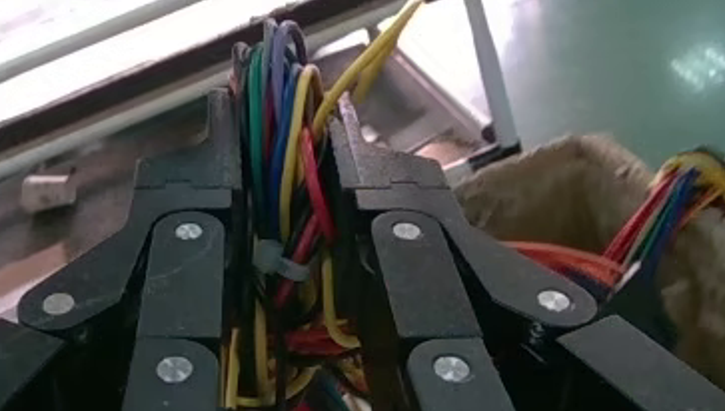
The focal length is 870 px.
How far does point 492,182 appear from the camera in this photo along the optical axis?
0.414 m

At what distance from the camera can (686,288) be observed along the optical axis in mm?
357

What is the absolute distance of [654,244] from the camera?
1.179 feet

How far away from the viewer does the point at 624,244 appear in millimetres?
366

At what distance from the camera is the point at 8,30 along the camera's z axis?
50.02 inches

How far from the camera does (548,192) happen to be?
418 millimetres

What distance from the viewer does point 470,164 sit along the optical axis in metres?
1.274

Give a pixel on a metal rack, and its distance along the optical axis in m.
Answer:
(166, 56), 1.038 m
